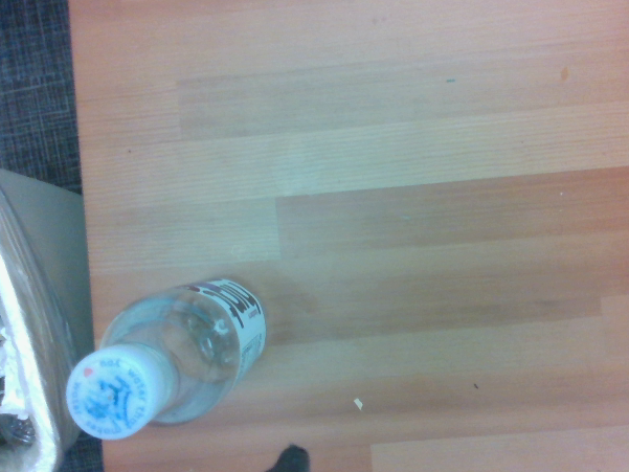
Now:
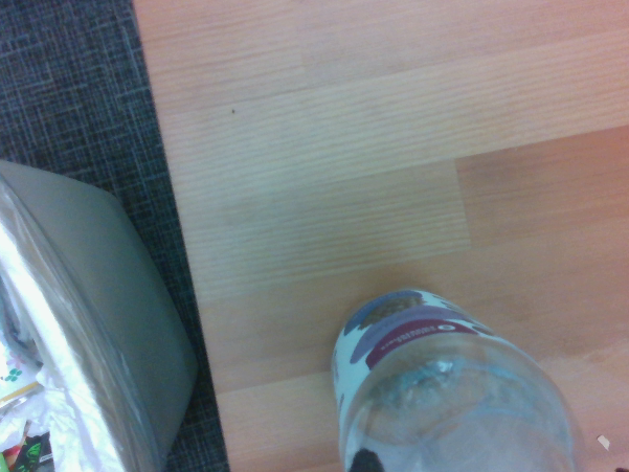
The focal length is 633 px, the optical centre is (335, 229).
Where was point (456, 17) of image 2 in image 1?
[285, 103]
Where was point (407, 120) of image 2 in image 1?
[245, 168]
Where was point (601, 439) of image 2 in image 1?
[356, 401]
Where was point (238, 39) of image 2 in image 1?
[138, 104]
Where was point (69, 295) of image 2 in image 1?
[28, 271]
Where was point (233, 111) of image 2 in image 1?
[130, 151]
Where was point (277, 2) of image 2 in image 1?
[167, 83]
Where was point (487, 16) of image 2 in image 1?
[306, 105]
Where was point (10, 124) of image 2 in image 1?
[28, 141]
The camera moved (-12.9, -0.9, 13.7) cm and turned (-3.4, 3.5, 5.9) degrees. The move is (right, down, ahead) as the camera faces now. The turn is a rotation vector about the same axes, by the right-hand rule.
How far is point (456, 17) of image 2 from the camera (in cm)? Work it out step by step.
Match in image 1: (285, 103)
Lens distortion: small
Corrected for the turn = (285, 103) rotated by (3.4, -3.5, -5.9) degrees = (230, 70)
Parallax in x = 230 − 456 = -226 px
Pixels from centre = 230 − 335 = -105 px
Depth = (focal length × move right − pixels from centre × move ahead) ÷ parallax = (633 × (-12.9) − (-105) × 13.7) ÷ (-226) = (-8165.7 − (-1438.5)) ÷ (-226) = -6727.2 ÷ (-226) = 29.8 cm
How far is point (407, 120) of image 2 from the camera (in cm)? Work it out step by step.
Match in image 1: (245, 168)
Lens distortion: small
Corrected for the turn = (245, 168) rotated by (3.4, -3.5, -5.9) degrees = (197, 141)
Parallax in x = 197 − 407 = -210 px
Pixels from centre = 197 − 335 = -138 px
Depth = (focal length × move right − pixels from centre × move ahead) ÷ parallax = (633 × (-12.9) − (-138) × 13.7) ÷ (-210) = (-8165.7 − (-1890.6)) ÷ (-210) = -6275.1 ÷ (-210) = 29.9 cm
